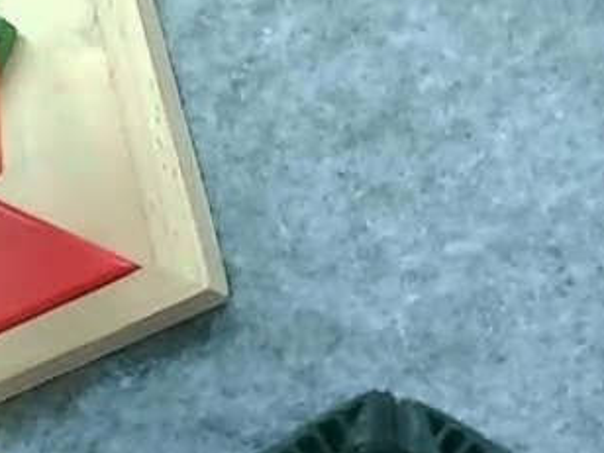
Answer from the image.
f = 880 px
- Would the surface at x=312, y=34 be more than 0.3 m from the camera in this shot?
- no
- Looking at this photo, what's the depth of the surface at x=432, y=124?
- 0.166 m
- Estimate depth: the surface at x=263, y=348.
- 0.167 m
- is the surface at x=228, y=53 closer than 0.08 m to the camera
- no
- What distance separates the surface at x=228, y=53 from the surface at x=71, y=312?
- 0.061 m
